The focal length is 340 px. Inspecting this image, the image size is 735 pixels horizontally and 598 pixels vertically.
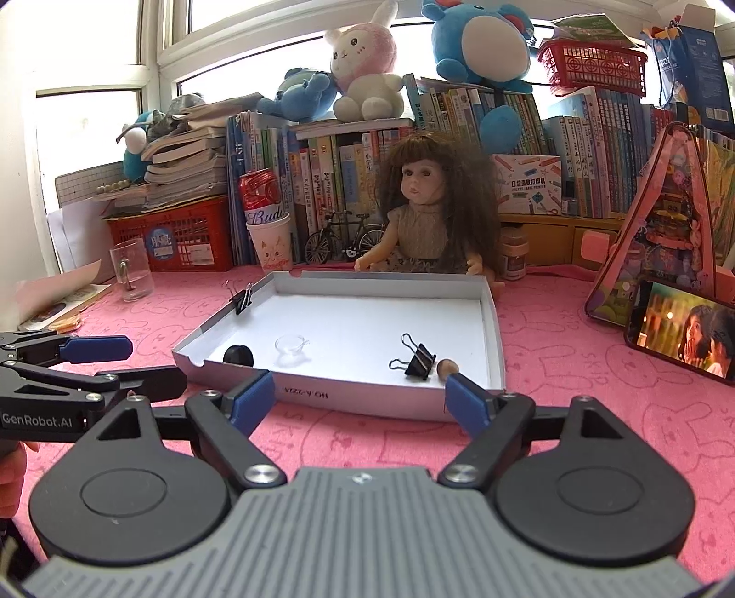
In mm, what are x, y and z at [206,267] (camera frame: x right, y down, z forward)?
(-327, -55, 659)

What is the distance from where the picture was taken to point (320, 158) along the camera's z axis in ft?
1.92

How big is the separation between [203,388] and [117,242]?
0.67 meters

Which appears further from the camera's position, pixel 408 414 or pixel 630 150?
pixel 630 150

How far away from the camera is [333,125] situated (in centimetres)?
55.2

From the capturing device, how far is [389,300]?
17.75 inches

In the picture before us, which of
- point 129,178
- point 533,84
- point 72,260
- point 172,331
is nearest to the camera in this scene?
point 172,331

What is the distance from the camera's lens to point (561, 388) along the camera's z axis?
262 millimetres

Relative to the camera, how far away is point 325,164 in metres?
0.59

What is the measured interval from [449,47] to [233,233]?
1.768 feet

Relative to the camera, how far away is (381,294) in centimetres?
46.1

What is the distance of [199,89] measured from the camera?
77.2cm

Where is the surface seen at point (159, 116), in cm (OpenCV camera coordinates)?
(-49.7, -43.1, 64.1)

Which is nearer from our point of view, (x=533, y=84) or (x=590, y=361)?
(x=590, y=361)

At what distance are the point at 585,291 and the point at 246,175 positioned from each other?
1.837 ft

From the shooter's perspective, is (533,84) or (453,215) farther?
(533,84)

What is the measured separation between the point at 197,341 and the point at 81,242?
1.987 feet

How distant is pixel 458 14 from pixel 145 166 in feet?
2.42

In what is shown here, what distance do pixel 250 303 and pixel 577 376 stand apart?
0.39m

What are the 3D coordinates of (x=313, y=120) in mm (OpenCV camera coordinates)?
(-98, -343, 614)

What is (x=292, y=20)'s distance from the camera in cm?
61.7

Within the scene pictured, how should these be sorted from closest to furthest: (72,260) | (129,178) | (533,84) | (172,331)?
(172,331) < (533,84) < (72,260) < (129,178)

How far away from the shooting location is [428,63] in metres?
0.57
